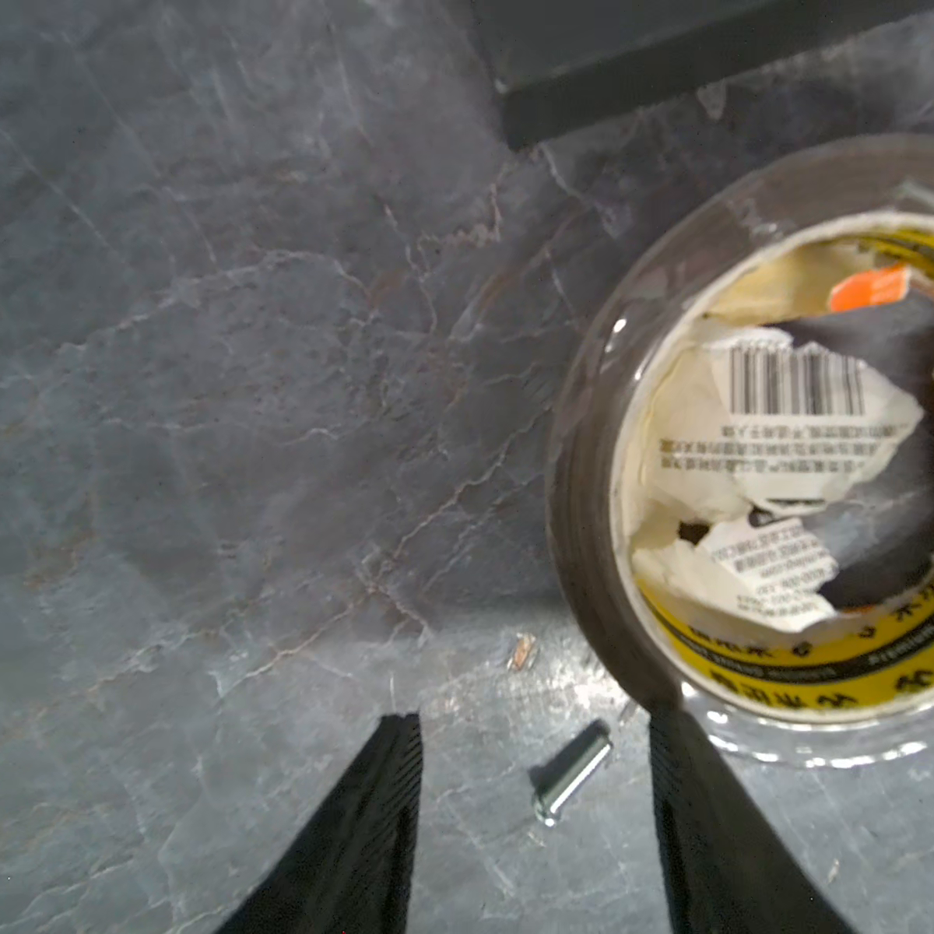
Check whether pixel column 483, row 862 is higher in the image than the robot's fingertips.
no

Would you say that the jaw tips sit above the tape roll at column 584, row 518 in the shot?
no

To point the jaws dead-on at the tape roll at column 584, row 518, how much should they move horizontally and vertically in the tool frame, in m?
right: 0.010, up: 0.038

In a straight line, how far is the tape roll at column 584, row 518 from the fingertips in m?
0.041

